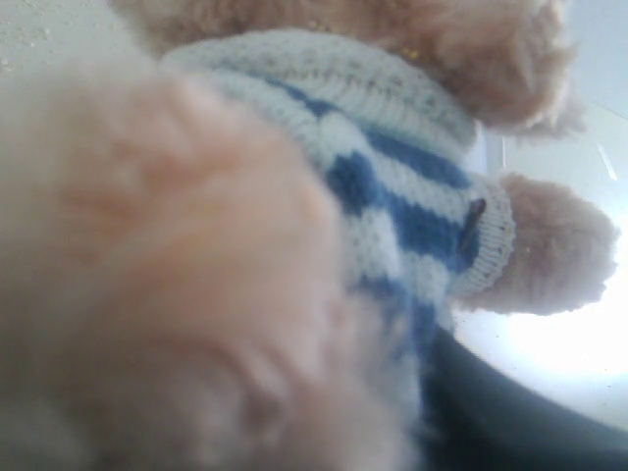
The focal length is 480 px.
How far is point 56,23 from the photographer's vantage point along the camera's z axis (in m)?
0.331

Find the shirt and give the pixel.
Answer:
(392, 187)

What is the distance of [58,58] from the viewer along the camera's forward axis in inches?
12.56

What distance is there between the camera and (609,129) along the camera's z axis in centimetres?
112.2
